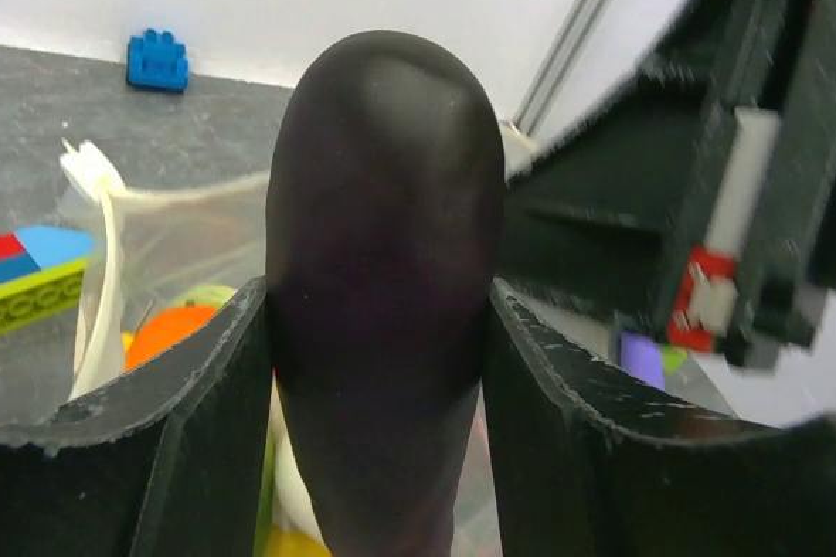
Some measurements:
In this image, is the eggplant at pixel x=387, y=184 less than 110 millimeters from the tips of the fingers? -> yep
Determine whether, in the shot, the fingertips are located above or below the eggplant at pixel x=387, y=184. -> below
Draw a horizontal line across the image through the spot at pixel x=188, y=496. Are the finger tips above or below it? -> above
